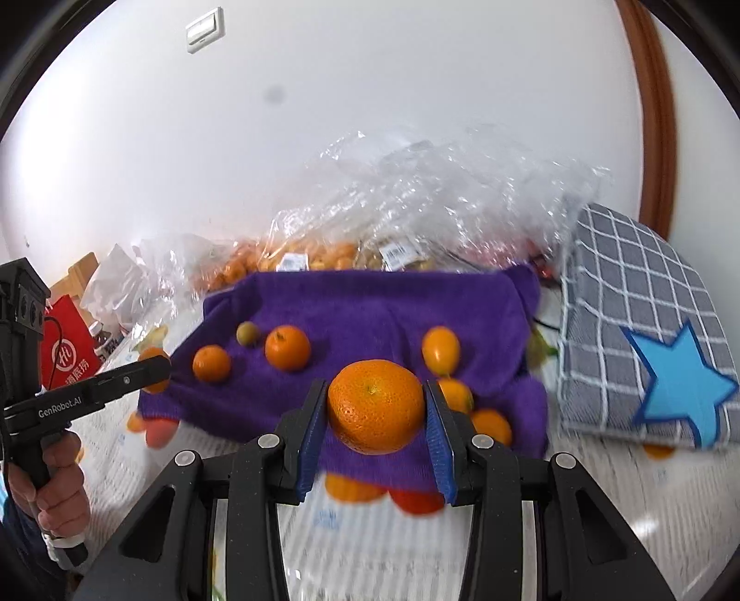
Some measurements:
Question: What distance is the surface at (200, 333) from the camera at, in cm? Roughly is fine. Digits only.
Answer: 28

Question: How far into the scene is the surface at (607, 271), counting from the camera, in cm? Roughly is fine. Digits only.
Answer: 23

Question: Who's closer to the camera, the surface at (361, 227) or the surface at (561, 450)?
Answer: surface at (561, 450)

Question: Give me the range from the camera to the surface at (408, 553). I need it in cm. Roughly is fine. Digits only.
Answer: 12

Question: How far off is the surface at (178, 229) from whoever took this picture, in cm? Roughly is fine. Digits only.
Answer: 53

